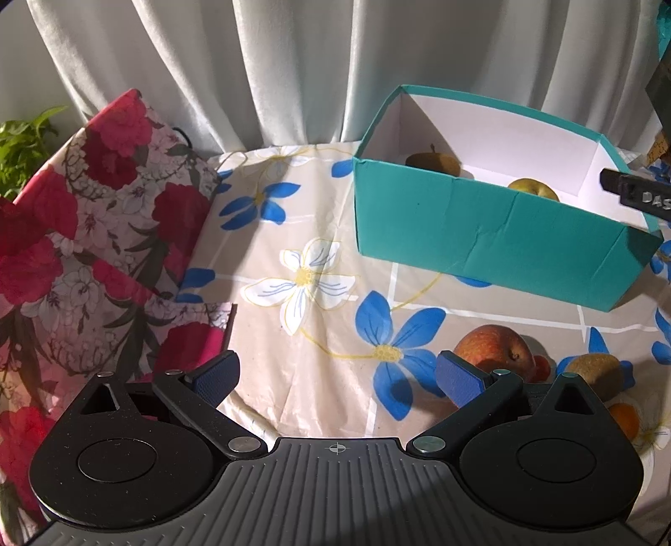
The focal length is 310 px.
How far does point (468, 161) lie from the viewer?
1.277ft

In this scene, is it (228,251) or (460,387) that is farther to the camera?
(228,251)

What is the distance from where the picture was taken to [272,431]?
0.210 m

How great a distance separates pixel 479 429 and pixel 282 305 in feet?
0.766

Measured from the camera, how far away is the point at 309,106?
0.404 m

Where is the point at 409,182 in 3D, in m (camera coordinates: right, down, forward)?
(0.055, -0.070, 0.222)

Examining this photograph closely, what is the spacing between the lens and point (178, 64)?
0.313m

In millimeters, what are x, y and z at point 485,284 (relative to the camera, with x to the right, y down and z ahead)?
(143, 8, 275)

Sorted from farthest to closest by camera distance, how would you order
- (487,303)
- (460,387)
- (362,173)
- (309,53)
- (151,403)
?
(309,53), (487,303), (362,173), (460,387), (151,403)

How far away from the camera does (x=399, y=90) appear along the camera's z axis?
341mm

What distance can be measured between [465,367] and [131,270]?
0.307 meters

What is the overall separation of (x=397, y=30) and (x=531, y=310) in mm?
370

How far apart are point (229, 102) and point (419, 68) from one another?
28.7cm

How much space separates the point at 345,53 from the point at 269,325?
355 mm

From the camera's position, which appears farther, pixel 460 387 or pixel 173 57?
pixel 173 57

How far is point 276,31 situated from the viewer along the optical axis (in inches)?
11.78

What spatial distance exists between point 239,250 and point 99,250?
0.154 meters

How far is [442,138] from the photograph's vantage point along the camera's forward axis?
1.238 feet

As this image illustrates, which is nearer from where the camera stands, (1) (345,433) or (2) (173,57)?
(1) (345,433)

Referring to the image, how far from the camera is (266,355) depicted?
9.99 inches

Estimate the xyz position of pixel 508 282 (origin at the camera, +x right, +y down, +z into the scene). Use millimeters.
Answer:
(163, 6, 264)

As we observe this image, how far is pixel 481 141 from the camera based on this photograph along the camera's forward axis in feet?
1.171

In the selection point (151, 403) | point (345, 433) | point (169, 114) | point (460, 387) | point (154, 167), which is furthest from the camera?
point (169, 114)
